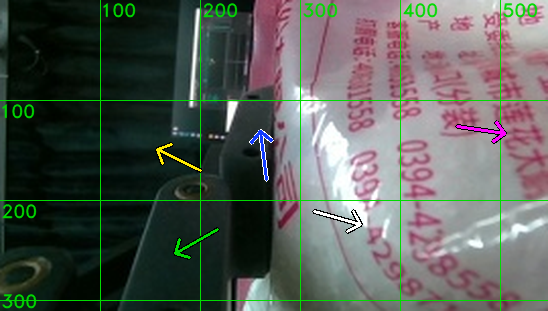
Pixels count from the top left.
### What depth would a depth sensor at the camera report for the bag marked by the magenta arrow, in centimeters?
7.0 cm

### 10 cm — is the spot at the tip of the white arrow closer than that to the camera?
Yes

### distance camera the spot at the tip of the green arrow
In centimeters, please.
6.8 cm

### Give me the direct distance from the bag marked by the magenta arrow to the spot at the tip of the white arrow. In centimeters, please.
2.8 cm

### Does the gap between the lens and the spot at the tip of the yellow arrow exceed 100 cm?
Yes

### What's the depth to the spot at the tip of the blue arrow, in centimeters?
11.3 cm

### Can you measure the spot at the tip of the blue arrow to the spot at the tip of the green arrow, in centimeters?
5.1 cm

